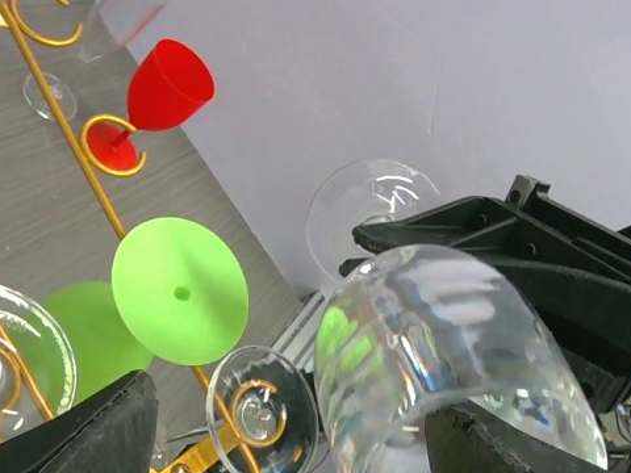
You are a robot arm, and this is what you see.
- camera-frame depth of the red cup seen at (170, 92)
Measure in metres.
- 0.627 metres.
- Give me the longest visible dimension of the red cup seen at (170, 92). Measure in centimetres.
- 11.3 centimetres.
